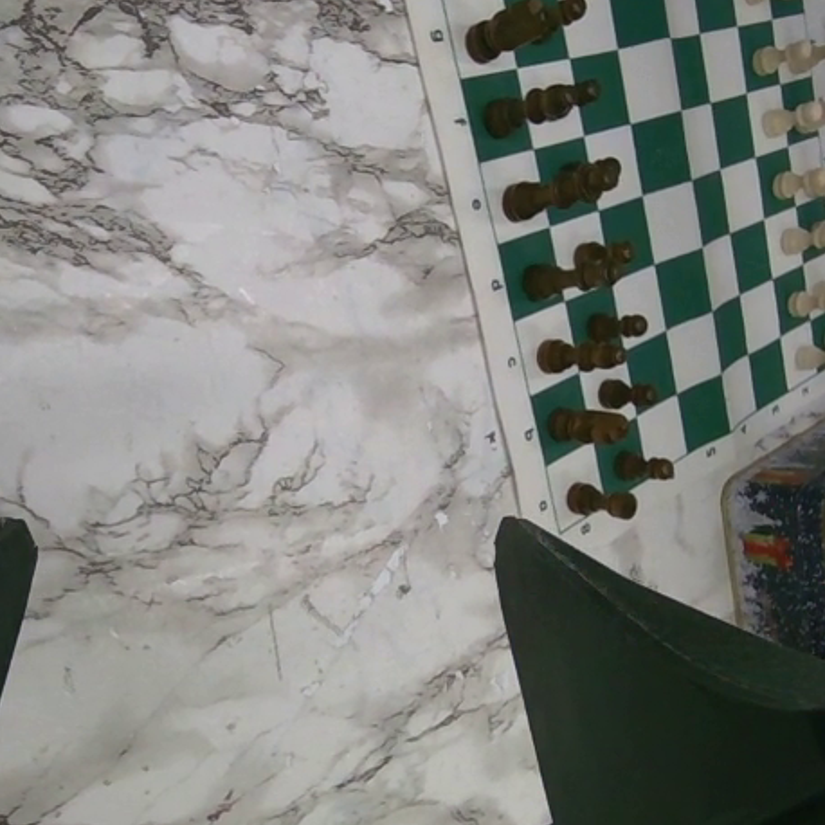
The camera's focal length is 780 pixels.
Compute the distance between the fingertips and the board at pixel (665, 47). Use centimeters. A rough figure will do.
Answer: 40
Relative to the TCP, is the dark pawn at pixel (633, 467) off to the right? True or false?
Answer: True
Estimate how much forward motion is left before the fingertips come level with the dark pawn at pixel (633, 467). Use centimeters. A rough figure will do.
Answer: 17
